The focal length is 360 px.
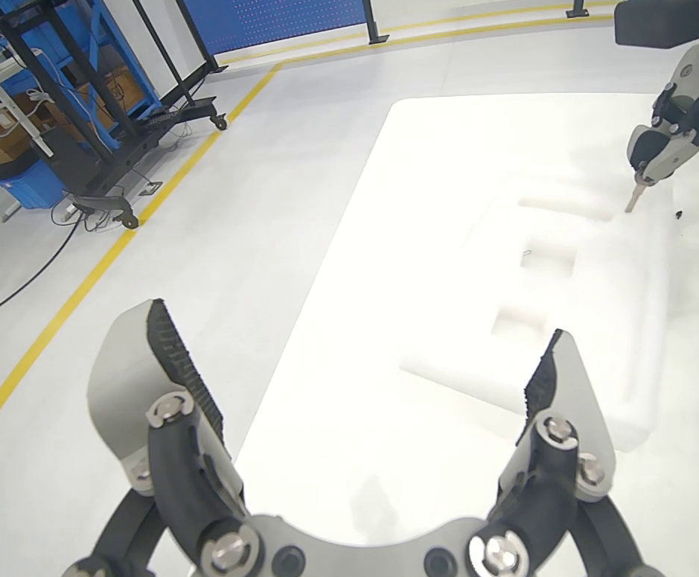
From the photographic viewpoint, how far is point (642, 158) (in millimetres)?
333

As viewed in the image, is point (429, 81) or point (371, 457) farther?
point (429, 81)

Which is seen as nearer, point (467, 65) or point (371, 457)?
point (371, 457)

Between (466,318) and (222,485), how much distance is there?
279mm

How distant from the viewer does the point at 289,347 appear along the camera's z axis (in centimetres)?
37.9

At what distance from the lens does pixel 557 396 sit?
0.294 ft

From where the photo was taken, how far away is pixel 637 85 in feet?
5.523

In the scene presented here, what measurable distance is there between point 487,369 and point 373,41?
3.264 m

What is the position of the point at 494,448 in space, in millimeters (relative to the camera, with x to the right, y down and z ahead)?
(116, 128, 270)

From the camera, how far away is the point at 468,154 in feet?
1.781

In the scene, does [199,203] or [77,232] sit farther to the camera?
[77,232]

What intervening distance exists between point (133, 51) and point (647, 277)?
351.8 centimetres

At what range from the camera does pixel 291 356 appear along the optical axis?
37.1 centimetres

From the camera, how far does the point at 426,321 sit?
0.328 meters

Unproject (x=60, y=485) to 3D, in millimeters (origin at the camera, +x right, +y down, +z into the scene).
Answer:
(-878, 591, 1025)

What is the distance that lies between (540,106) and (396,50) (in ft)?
8.393

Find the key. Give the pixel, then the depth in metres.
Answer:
[634,199], 0.358 metres

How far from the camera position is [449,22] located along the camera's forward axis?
270.4 cm
